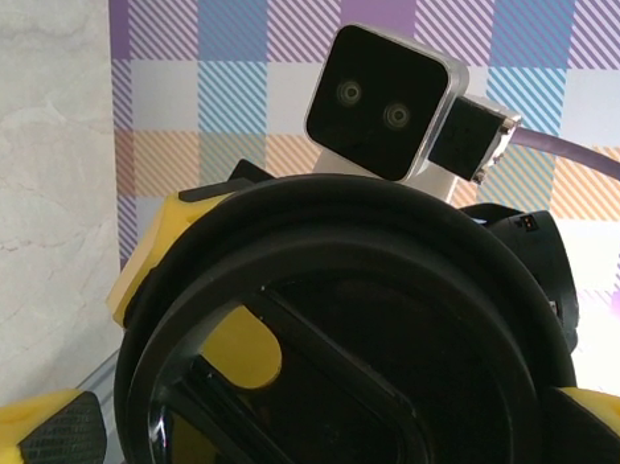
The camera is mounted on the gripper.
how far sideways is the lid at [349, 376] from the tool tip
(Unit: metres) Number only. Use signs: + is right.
0.005
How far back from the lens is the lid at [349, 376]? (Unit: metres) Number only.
0.092
